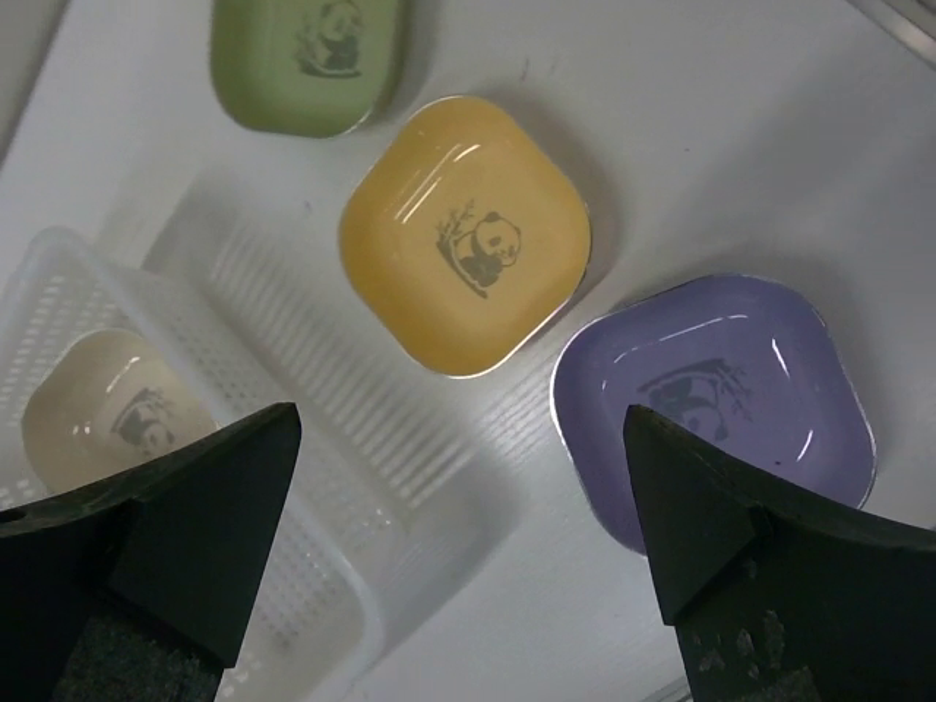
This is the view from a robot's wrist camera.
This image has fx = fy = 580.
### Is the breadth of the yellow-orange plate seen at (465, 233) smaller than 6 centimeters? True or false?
False

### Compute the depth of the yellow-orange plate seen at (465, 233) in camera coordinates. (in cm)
36.7 centimeters

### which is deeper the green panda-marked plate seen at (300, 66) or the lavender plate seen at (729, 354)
The green panda-marked plate

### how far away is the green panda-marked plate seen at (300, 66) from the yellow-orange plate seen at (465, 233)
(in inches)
6.8 inches

